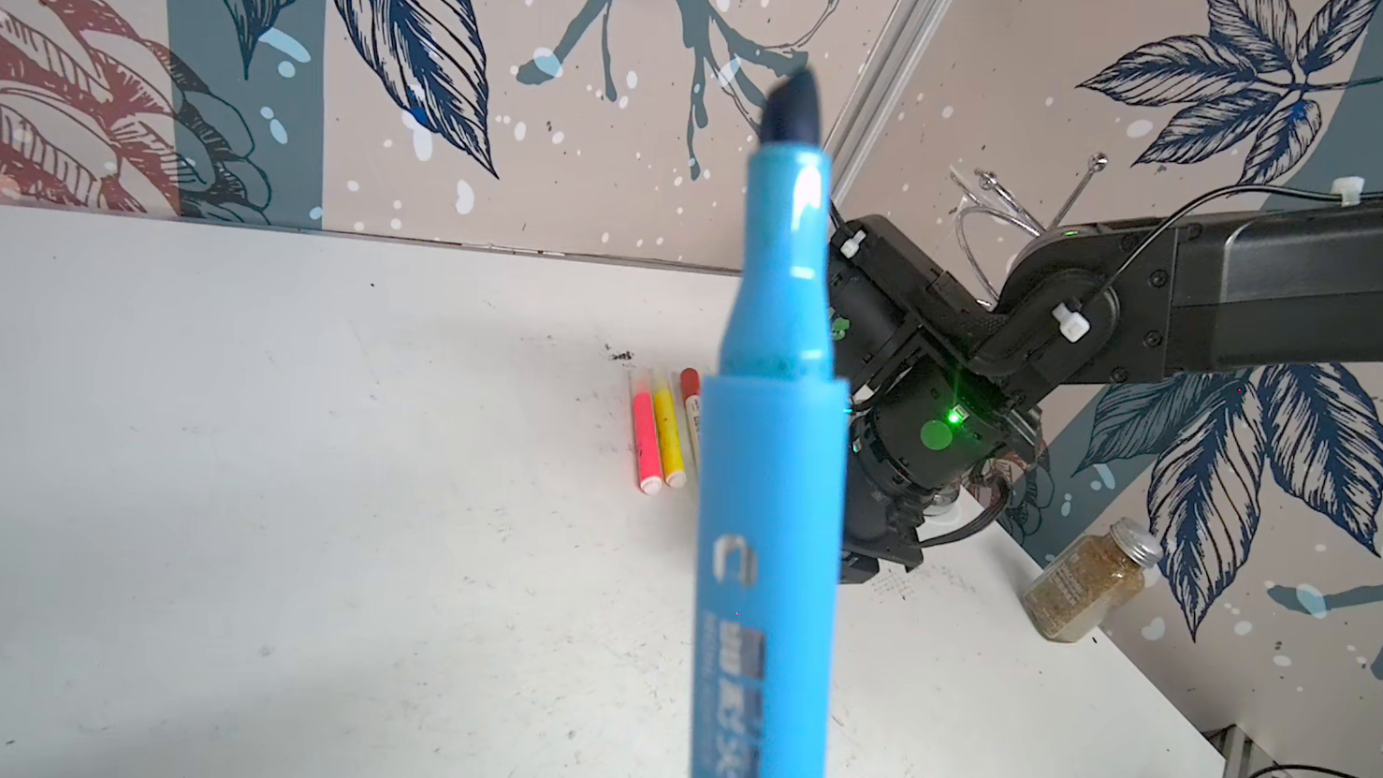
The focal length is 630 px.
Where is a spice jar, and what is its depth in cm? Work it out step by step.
Pixel: (1088, 589)
Edge pixels: (1034, 626), (1147, 532)
Size in the image = √((1147 − 1034)² + (626 − 532)²) = 147 px
Actual size ≈ 12.2 cm
Distance from the camera = focal length × actual size ÷ size in the image = 630 × 12.2 ÷ 147 = 52.3 cm
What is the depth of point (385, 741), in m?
0.27
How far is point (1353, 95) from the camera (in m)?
0.51
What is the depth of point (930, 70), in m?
0.74
